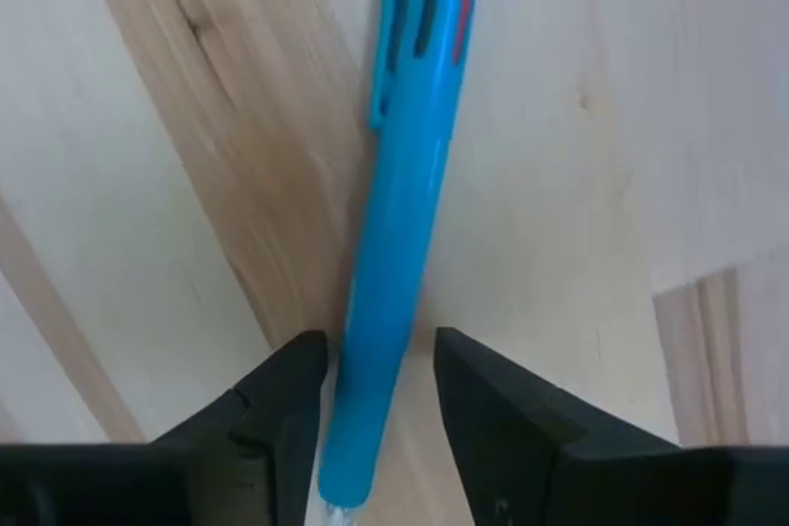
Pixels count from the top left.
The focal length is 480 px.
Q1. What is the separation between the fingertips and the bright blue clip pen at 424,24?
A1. 67 mm

